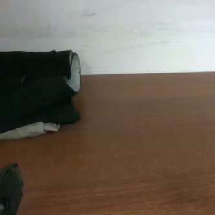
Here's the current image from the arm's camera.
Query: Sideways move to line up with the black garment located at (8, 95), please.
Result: 21 centimeters to the left
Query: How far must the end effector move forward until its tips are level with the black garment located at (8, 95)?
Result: 26 centimeters
